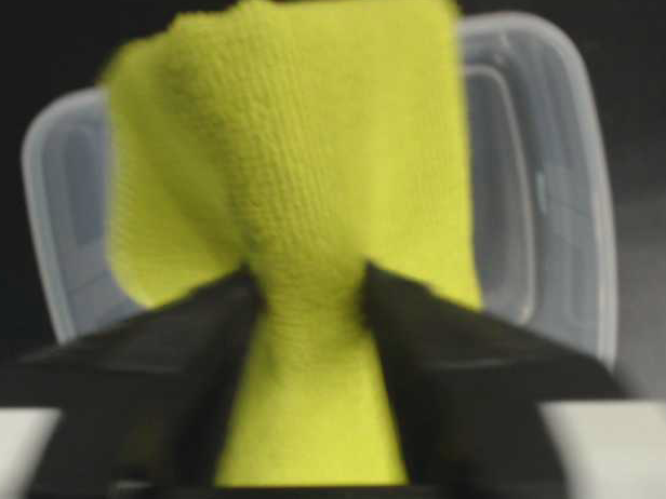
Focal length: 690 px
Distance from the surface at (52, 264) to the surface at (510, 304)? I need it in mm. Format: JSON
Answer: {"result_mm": 202}
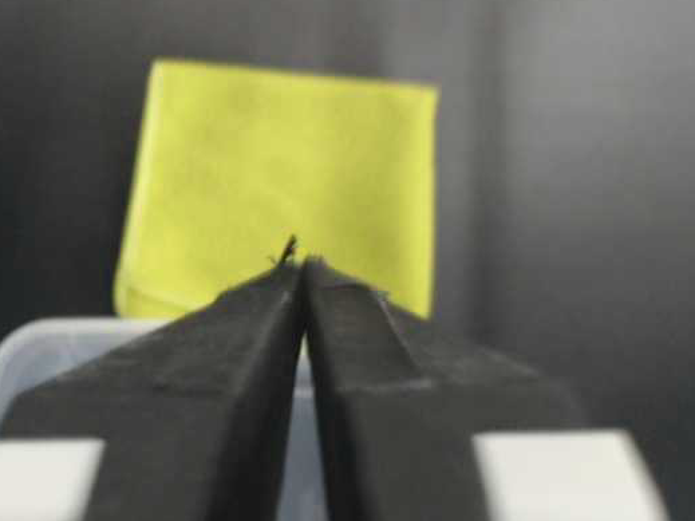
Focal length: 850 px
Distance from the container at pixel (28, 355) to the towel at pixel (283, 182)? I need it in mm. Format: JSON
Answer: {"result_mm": 148}
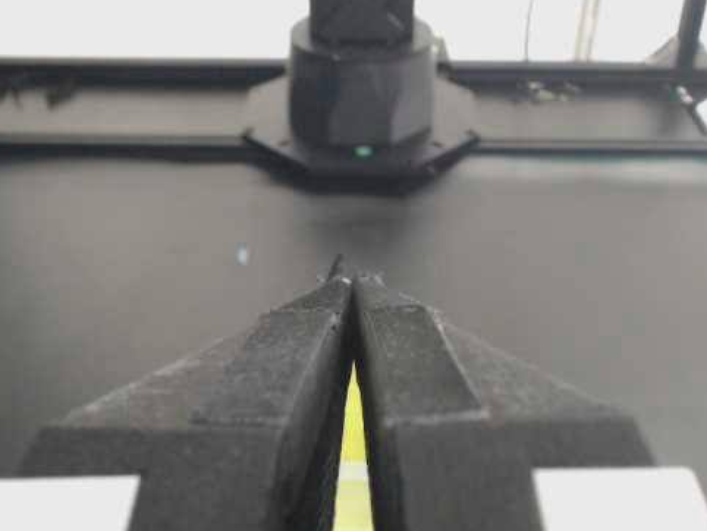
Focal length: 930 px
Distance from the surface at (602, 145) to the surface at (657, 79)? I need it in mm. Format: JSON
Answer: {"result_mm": 174}
